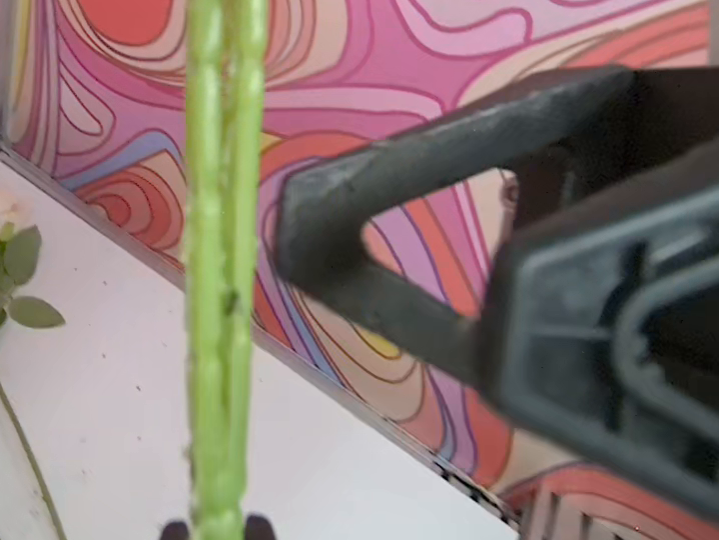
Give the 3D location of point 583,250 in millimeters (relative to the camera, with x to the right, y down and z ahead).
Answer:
(20, -2, 71)

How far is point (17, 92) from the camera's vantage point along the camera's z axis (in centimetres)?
75.4

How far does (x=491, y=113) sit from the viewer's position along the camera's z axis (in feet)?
0.388

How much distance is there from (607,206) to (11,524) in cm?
51.7

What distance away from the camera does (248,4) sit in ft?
0.192

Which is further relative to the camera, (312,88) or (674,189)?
(312,88)

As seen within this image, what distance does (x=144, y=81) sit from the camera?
0.674 meters

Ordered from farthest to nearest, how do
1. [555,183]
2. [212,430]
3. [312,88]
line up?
[312,88] → [555,183] → [212,430]

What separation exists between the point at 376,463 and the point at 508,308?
0.613 meters

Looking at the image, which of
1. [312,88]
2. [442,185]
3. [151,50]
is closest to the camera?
[442,185]

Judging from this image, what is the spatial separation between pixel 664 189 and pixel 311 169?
4.5cm

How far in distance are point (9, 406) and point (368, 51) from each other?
40.8cm

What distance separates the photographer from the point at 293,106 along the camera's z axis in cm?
62.3

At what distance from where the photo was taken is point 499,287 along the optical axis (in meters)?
0.068

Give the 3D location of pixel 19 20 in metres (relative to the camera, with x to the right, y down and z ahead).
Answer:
(-0.398, -0.274, 0.699)

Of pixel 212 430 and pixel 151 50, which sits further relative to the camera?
pixel 151 50

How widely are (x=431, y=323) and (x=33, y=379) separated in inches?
20.89

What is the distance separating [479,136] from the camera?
11.7cm

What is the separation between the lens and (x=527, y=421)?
0.072m

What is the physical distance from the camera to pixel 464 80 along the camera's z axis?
0.559 m

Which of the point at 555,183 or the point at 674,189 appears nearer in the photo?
the point at 674,189

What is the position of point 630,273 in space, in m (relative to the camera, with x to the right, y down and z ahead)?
(0.025, 0.000, 0.075)

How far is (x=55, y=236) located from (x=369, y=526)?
1.341ft
